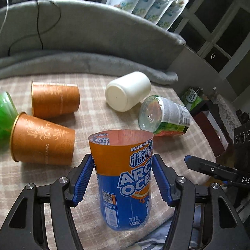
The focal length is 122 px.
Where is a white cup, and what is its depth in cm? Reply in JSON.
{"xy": [127, 91], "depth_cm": 22.6}
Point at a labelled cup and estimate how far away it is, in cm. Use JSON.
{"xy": [164, 118], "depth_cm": 21.0}
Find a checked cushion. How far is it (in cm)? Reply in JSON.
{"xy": [95, 116], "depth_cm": 24.5}
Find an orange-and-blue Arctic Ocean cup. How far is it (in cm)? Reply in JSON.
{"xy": [125, 175], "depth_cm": 9.0}
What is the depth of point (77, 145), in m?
0.20
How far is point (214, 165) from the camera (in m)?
0.12
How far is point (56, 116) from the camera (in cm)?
20.6
